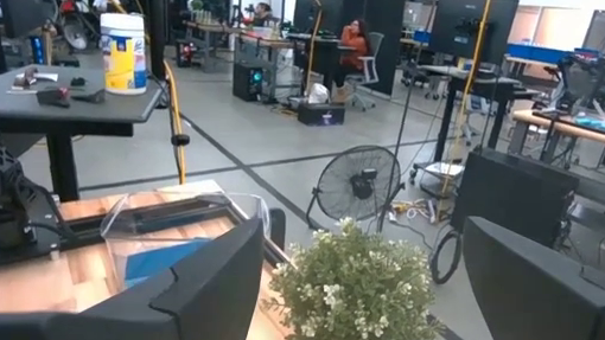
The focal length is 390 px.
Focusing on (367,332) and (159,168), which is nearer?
(367,332)

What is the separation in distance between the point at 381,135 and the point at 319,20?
160.3 centimetres

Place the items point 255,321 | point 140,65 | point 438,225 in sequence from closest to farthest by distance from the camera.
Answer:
point 255,321, point 140,65, point 438,225

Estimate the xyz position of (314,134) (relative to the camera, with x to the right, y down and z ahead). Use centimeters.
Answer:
(14.4, -39.0, 420.6)

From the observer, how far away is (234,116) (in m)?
4.538

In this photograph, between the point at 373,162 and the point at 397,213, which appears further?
the point at 397,213

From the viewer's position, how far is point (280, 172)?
10.501 ft

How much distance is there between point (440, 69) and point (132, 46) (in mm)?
2352

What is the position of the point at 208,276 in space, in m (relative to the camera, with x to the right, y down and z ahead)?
(-0.017, 0.019, 0.071)

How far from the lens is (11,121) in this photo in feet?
2.993

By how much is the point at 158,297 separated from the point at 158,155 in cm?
344.3

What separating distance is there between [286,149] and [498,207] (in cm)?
204.0

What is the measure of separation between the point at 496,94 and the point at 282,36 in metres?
3.264

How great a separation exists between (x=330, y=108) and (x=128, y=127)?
12.104 ft

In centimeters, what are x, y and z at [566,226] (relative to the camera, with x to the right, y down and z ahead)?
(161.5, 34.9, 221.9)

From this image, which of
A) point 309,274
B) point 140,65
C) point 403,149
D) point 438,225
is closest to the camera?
point 309,274

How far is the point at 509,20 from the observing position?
7.632 feet

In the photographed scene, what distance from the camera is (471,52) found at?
251.6 centimetres

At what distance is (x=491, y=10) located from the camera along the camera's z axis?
2350 mm

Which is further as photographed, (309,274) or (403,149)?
(403,149)

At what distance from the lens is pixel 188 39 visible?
5944mm

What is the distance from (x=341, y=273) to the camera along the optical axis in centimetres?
38.1

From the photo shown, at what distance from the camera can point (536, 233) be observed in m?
2.110
